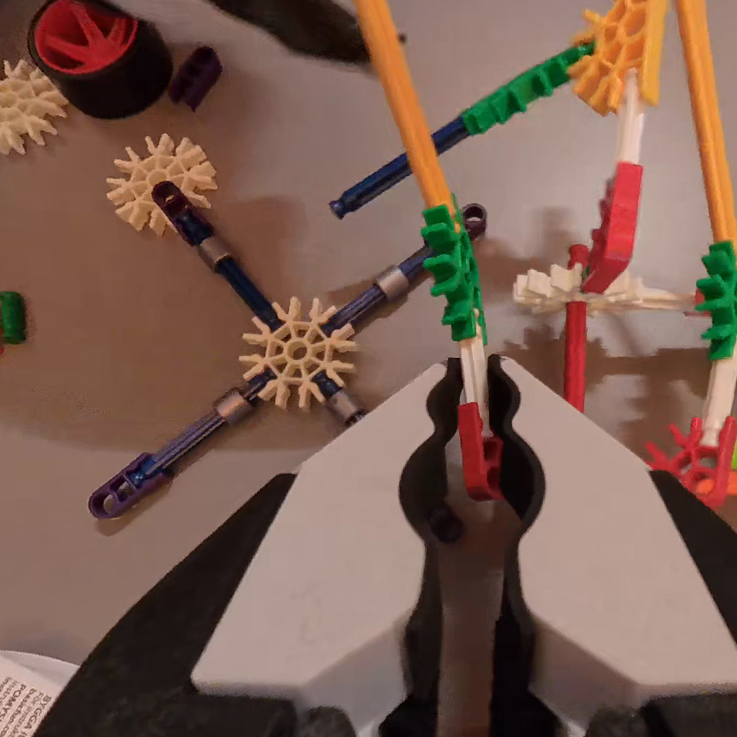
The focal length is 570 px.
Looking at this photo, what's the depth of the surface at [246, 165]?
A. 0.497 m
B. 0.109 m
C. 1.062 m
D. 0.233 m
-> D
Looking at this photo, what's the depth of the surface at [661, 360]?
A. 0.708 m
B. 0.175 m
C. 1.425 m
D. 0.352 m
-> B
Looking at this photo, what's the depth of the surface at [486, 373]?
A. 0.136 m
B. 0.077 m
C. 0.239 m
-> A
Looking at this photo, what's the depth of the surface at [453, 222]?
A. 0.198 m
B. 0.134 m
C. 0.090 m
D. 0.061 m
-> B
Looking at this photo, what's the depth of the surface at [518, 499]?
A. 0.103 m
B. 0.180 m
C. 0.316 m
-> A
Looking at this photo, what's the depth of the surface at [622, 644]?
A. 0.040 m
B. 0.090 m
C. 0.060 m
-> C
